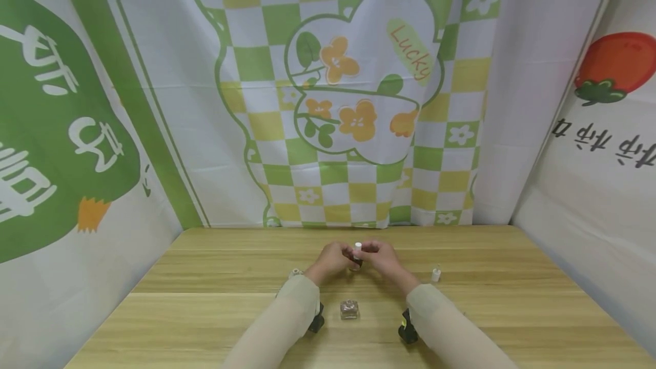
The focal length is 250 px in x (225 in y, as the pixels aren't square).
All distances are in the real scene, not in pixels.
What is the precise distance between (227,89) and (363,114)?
29.2 cm

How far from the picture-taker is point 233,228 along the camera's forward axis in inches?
29.93

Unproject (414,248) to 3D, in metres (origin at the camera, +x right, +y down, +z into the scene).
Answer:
(0.207, 0.190, 0.665)

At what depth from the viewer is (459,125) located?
1.921 feet

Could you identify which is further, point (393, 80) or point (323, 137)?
point (323, 137)

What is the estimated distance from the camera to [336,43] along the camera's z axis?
487 millimetres

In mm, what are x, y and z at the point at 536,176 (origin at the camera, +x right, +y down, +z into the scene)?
(549, -21, 690)

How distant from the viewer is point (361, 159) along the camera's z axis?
0.610 metres

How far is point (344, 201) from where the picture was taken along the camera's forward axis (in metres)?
0.685

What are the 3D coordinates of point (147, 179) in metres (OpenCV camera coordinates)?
(-0.483, -0.011, 0.643)

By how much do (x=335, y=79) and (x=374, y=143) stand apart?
0.174 m

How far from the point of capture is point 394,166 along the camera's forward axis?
629mm

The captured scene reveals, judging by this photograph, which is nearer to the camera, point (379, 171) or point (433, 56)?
point (433, 56)

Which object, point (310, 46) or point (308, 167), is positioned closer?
point (310, 46)

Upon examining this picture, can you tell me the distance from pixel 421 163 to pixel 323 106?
30.6 cm

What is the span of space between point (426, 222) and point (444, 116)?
0.353m

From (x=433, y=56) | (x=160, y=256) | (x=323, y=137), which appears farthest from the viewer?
(x=160, y=256)

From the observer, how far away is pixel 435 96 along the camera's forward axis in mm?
563

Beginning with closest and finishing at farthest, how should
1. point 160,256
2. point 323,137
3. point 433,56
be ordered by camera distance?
point 433,56, point 323,137, point 160,256

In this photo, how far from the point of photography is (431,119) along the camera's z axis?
59.1 cm

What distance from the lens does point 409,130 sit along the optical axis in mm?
572

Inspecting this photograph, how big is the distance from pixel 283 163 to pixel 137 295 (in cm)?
45.8

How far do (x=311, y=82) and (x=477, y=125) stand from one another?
395mm
